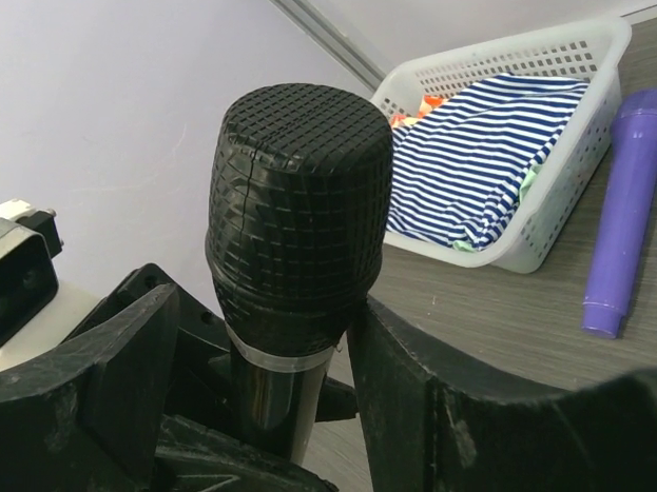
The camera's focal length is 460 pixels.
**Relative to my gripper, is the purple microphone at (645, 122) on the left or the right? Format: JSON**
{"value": "right"}

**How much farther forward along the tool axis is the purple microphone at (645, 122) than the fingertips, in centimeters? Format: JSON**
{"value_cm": 25.6}

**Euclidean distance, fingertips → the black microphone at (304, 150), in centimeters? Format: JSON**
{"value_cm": 7.3}

